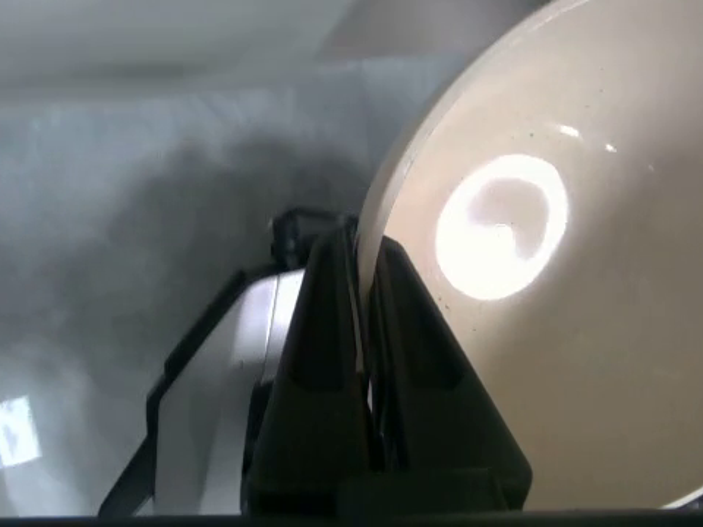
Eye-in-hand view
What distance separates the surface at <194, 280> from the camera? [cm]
I'd estimate 60.9cm.
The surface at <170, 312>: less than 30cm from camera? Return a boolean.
false
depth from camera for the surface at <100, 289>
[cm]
57.2cm or so.
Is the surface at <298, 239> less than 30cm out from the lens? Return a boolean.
false
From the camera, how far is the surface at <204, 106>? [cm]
Around 54.9cm.
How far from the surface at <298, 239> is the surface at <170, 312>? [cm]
It's about 25.4cm.
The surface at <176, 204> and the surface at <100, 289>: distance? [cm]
About 14.4cm, straight-line.
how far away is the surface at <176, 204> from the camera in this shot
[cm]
It's about 57.0cm away.
